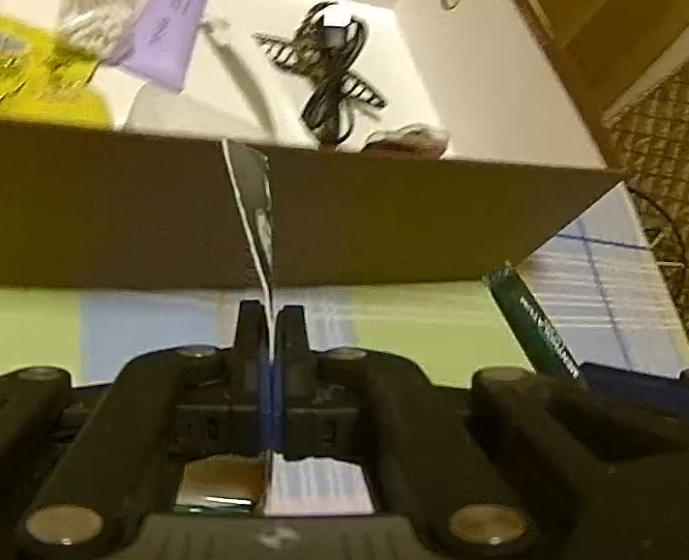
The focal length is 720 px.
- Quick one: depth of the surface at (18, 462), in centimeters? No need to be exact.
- The camera is 8 cm from the surface at (18, 462).
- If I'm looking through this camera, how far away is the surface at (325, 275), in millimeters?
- The surface at (325, 275) sits about 381 mm away.
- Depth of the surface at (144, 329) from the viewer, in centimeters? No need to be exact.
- 33 cm or so.
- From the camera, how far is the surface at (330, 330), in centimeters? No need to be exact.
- About 39 cm.
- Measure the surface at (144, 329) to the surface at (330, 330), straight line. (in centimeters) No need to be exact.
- Roughly 10 cm in a straight line.
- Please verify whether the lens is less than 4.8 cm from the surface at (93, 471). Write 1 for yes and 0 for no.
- 0
